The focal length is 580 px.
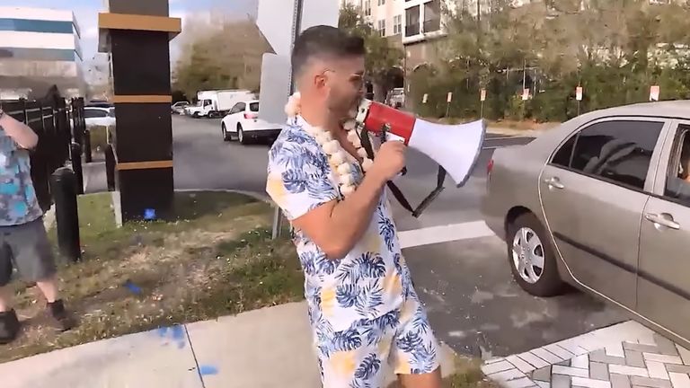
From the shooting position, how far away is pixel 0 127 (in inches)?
105

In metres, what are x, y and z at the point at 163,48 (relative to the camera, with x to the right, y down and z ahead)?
(-1.00, -0.80, 3.18)

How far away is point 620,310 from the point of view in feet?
9.91

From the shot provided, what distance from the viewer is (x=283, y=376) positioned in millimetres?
2855

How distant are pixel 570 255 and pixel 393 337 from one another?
1991mm

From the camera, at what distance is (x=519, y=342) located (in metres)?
3.19

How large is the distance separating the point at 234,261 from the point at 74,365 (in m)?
1.11

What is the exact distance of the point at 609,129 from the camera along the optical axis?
3.23 metres

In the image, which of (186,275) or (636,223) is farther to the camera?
(186,275)

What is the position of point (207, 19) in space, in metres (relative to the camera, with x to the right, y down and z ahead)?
(-0.76, -0.96, 3.16)

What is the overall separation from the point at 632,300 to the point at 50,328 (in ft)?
9.87

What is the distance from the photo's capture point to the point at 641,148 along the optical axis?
2.98 m

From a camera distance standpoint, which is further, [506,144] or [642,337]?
[506,144]

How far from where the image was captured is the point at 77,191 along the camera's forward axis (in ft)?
9.95

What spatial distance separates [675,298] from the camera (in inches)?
101

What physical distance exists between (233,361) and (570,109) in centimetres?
271

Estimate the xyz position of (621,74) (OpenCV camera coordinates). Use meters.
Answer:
(1.80, -0.77, 3.76)

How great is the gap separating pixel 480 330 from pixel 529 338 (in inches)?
10.9

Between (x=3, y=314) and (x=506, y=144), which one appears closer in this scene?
(x=3, y=314)

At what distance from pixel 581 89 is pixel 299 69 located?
2893mm

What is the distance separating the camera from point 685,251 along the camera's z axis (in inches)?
97.3
